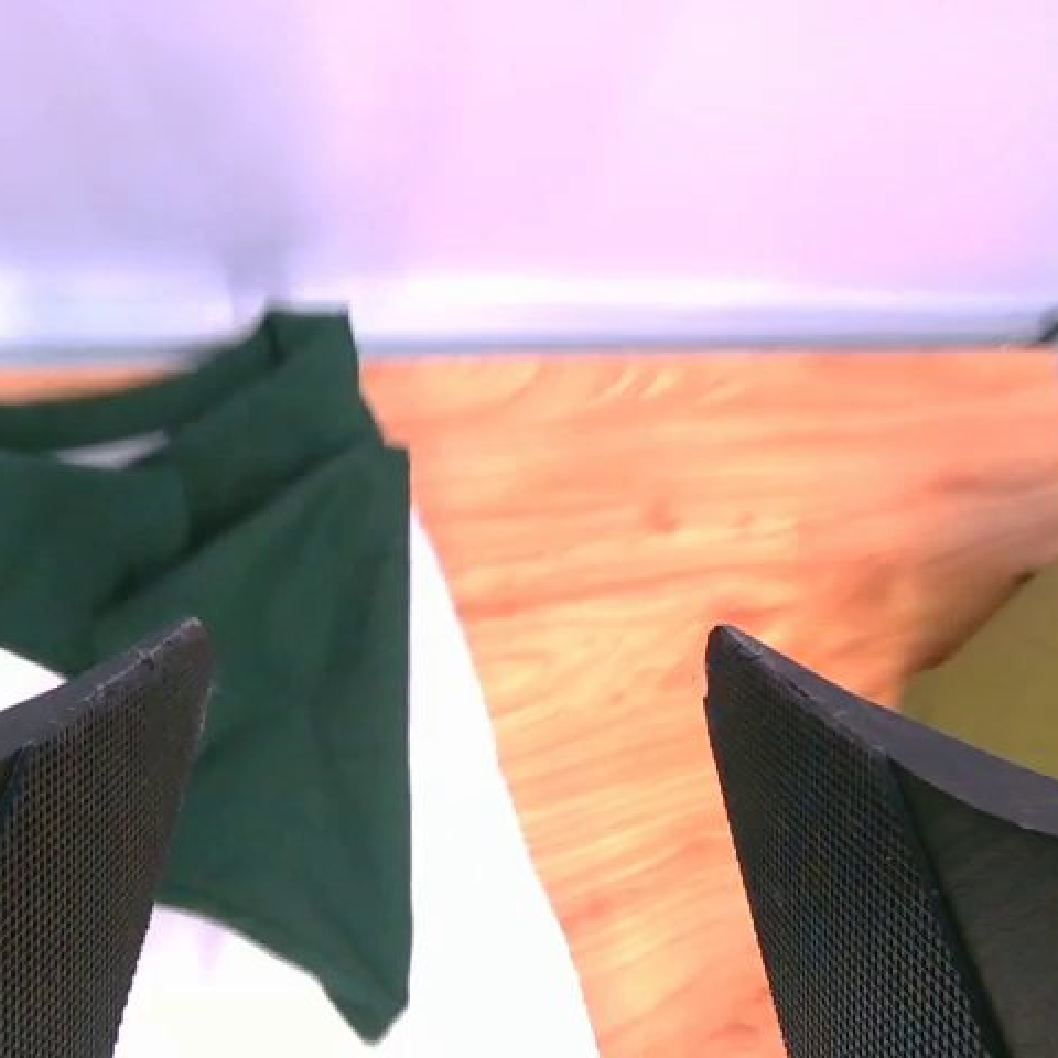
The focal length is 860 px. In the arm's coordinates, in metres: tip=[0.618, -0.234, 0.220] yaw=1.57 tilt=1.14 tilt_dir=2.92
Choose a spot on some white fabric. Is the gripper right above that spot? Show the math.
White fabric: at (497, 992)
Going straight down, the gripper lands at: (234, 695)
Gap right in the image ≈ 0.120 m
Gap up in the image ≈ -0.119 m
Image right, in the arm's axes = (cos(yaw), sin(yaw)) = (cos(1.57), sin(1.57)) = (0.001, 1.000)
Image up, in the arm's axes = (-sin(yaw), cos(yaw)) = (-1.000, 0.001)
Move = gap right × image right + gap up × image up = 0.120 × (0.001, 1.000) + (-0.119) × (-1.000, 0.001) = (0.119, 0.120) m
Target = tip + move = (0.618, -0.234) + (0.119, 0.120) = (0.737, -0.114) m
Length of the move = √(0.119² + 0.120²) = 0.169 m
Lined up (within 0.02 m)? 0.169 ≥ 0.02, so no
